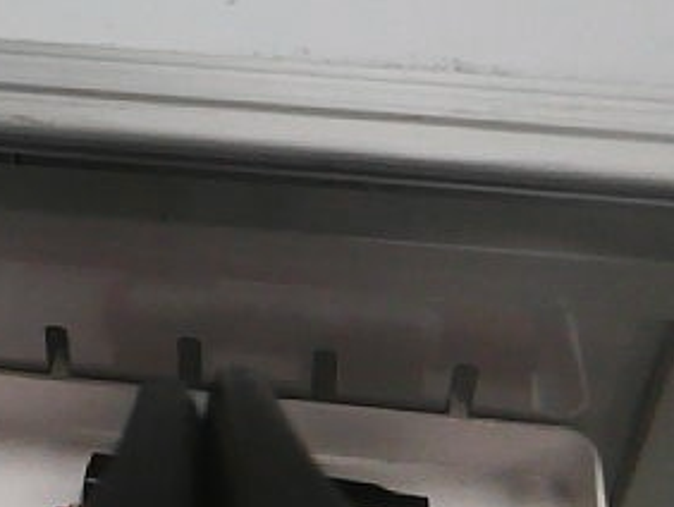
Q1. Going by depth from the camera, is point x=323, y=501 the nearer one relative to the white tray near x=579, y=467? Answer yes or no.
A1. yes

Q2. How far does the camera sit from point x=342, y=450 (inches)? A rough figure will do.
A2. 15 in

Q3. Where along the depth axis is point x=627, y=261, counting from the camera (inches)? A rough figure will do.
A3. 12 in

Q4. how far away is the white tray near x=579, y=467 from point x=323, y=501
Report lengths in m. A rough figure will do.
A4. 0.29 m

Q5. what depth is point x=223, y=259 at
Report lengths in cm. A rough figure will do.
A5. 32 cm

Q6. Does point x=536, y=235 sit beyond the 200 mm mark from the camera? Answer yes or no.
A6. yes

